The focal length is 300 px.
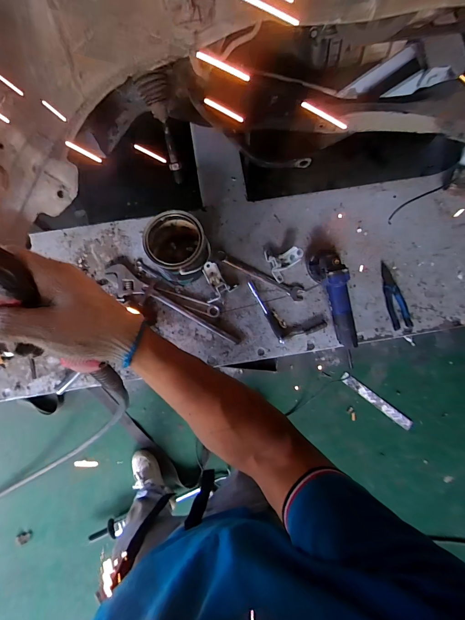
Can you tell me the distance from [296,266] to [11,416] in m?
1.42

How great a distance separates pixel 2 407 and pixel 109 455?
0.56m

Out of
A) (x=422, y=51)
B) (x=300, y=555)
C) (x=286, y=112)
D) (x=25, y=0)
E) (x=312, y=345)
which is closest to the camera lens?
(x=300, y=555)

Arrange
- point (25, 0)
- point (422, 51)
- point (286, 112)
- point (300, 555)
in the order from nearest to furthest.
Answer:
1. point (300, 555)
2. point (25, 0)
3. point (286, 112)
4. point (422, 51)

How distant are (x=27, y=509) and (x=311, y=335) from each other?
144.8 cm

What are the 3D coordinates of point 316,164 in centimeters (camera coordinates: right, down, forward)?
(45.8, -79.0, 161.6)

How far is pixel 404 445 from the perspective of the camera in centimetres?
132.3

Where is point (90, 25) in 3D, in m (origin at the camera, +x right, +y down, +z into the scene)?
(-0.190, -0.380, 0.397)

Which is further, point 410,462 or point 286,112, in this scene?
point 410,462

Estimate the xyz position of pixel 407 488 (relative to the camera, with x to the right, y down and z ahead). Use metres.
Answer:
(0.786, 0.800, 1.332)

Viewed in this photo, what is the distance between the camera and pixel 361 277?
0.92m

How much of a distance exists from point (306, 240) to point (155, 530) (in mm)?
856

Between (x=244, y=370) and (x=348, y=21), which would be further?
(x=244, y=370)

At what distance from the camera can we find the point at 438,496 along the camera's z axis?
1295 millimetres

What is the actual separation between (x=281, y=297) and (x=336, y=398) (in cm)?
71.0

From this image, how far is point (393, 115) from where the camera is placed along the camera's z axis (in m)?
0.61

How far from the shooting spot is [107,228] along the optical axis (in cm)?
94.4

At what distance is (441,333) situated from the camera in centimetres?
140.8

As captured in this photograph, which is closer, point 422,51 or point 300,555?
point 300,555

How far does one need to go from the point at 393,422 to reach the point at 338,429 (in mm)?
240

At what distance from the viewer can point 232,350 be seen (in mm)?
867

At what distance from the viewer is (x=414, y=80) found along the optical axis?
4.169ft

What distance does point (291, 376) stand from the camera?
1.37 meters
